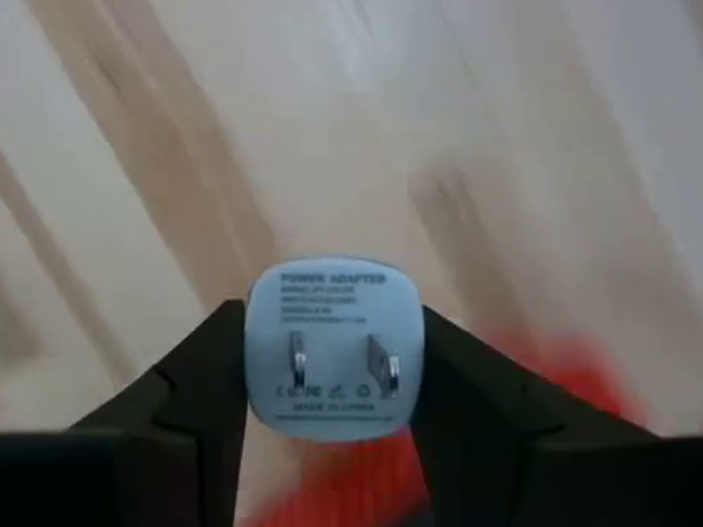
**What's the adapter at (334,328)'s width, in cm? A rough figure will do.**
Somewhere near 3 centimeters.

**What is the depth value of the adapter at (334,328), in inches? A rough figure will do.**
It's about 3 inches away.

